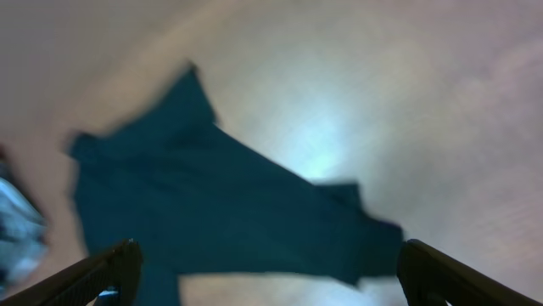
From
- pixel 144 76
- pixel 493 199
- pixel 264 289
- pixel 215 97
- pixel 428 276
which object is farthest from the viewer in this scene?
pixel 144 76

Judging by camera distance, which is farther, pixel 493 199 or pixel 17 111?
pixel 17 111

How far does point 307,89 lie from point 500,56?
0.275 m

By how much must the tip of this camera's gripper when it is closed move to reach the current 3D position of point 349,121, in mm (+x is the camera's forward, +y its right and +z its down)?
(340, 127, -82)

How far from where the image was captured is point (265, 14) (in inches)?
18.94

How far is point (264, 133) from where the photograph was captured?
1.543 feet

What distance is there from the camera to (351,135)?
1.420 ft

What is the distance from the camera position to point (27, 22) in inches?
15.60

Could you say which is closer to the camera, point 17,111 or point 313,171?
point 313,171

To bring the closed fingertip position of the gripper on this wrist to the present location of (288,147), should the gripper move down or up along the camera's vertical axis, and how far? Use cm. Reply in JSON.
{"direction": "up", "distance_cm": 4.2}

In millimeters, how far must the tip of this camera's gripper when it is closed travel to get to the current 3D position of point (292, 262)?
383

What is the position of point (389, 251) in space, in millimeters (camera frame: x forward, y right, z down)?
(410, 181, 148)

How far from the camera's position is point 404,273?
91mm

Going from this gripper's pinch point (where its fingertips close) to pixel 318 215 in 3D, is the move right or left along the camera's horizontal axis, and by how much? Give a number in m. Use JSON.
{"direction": "right", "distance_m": 0.079}

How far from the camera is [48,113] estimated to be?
58.8 cm

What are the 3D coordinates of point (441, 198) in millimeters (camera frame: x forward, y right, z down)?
(396, 250, 67)

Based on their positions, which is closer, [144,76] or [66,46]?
[66,46]

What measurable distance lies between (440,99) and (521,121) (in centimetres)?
10.4

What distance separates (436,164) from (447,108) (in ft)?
0.274

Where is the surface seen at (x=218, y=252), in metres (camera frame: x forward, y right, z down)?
(0.481, -0.089, 0.175)

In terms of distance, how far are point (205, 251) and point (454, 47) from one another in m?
0.514

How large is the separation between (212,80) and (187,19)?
13.4 cm

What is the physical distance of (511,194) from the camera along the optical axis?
0.374 m

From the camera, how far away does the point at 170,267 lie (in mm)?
502

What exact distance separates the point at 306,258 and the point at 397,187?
0.590 ft

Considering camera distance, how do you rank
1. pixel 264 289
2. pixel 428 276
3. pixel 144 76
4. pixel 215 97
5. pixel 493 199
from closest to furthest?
pixel 428 276, pixel 493 199, pixel 264 289, pixel 215 97, pixel 144 76

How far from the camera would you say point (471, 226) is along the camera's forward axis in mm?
385
